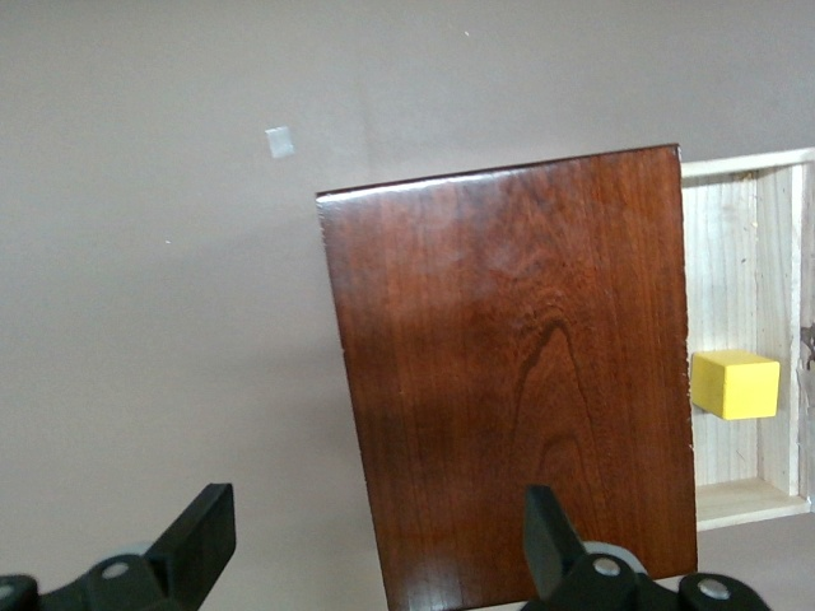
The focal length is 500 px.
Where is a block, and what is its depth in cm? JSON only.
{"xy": [734, 382], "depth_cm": 41.8}
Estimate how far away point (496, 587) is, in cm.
39.7
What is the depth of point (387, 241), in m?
0.348
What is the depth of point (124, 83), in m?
0.519
